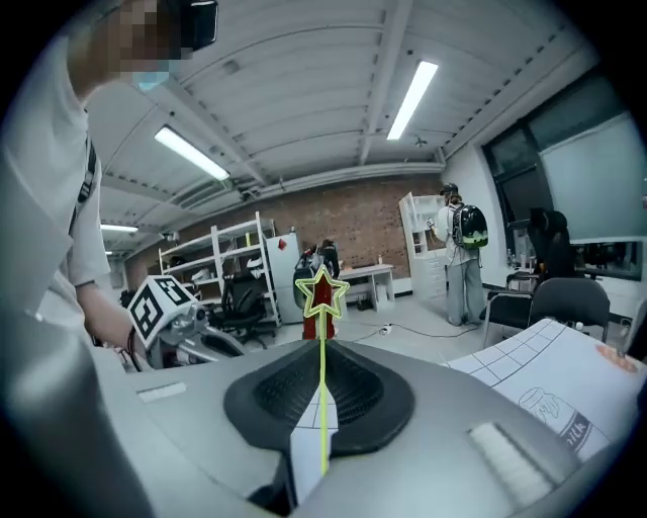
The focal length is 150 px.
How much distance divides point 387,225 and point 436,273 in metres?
1.293

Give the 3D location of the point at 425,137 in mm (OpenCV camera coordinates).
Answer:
(1829, -2278, 1985)

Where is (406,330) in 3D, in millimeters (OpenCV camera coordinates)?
(1046, 843, 1695)

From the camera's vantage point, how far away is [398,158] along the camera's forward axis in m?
2.714

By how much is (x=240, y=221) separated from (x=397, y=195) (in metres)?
3.459

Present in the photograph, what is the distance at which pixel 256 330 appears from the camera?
227.7cm

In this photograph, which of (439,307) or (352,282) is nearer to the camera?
(439,307)

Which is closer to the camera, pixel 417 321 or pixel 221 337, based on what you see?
pixel 221 337

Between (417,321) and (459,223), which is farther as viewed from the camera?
(417,321)

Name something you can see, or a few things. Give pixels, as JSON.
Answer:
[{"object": "star", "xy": [320, 291]}, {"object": "thin stick", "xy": [324, 406]}]

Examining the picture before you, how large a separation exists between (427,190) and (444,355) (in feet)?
10.365

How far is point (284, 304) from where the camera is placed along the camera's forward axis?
2.518 meters

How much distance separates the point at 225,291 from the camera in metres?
2.172

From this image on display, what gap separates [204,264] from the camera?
9.922 feet

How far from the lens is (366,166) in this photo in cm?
241.7

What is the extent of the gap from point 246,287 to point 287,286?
669 millimetres

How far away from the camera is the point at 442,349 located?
1.151 metres

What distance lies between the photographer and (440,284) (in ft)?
7.416
